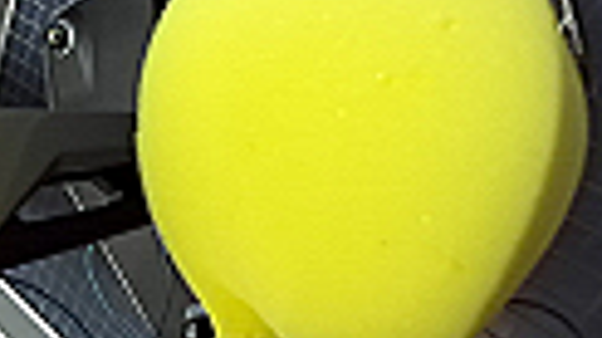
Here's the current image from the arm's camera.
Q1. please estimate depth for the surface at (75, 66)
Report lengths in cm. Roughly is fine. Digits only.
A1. 59

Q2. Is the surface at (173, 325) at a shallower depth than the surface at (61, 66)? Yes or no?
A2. yes

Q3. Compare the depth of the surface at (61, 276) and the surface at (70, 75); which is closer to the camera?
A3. surface at (70, 75)

